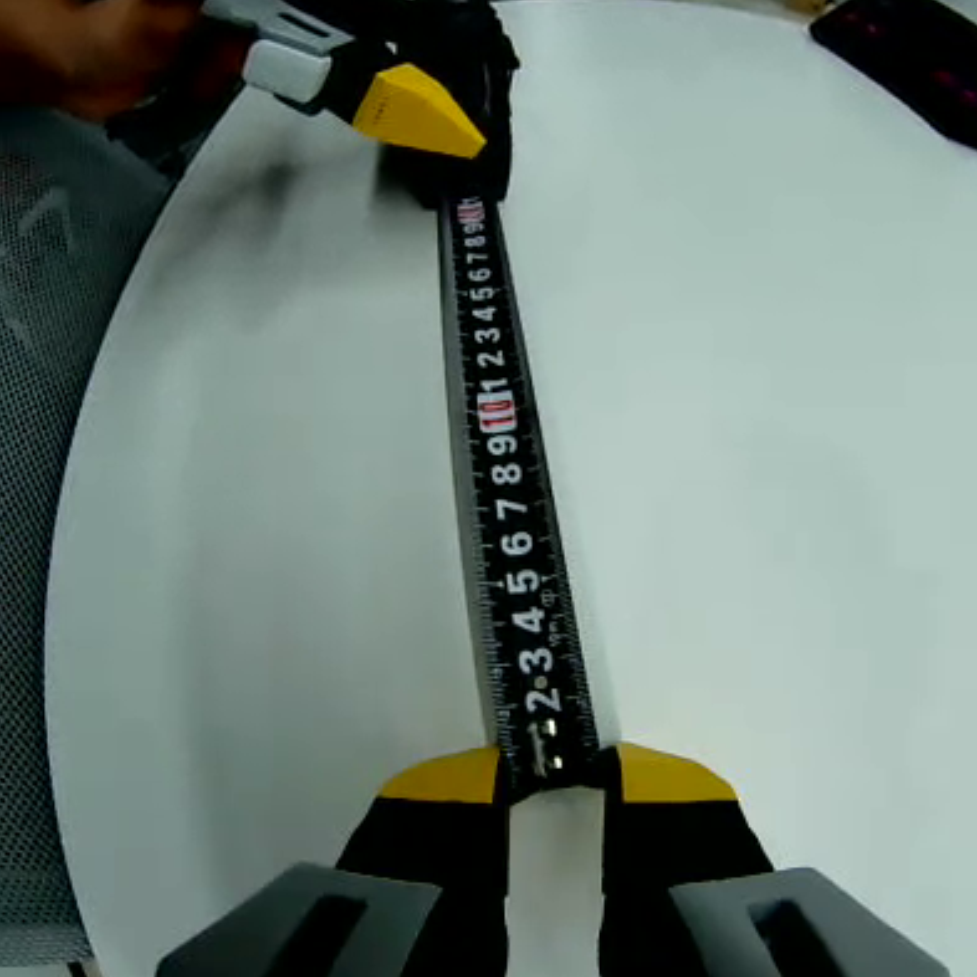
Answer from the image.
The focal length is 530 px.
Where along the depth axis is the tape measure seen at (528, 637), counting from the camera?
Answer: Its depth is about 11.7 centimetres.
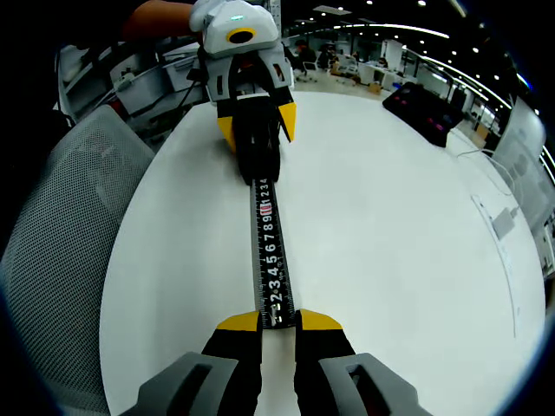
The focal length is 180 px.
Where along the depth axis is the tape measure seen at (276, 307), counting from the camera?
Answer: Its depth is about 11.7 centimetres.
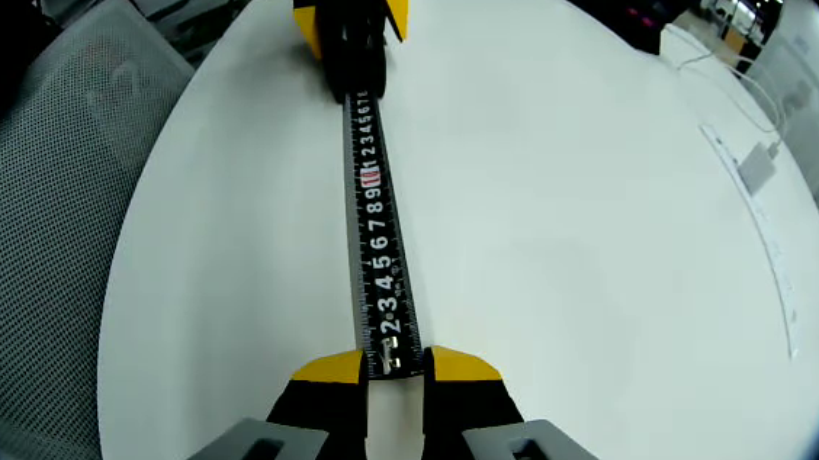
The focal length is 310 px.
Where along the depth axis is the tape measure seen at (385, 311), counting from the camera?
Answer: Its depth is about 12.6 centimetres.
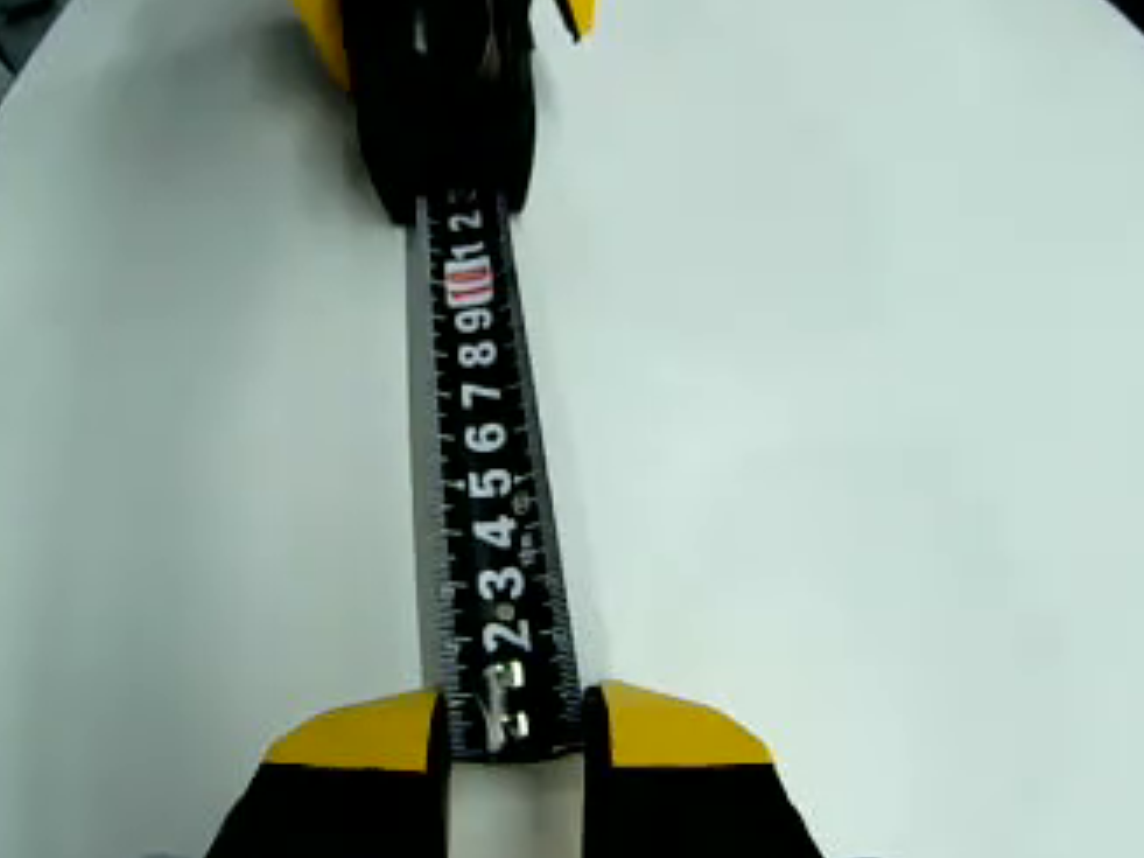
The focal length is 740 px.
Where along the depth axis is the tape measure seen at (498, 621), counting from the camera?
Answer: Its depth is about 12.4 centimetres.
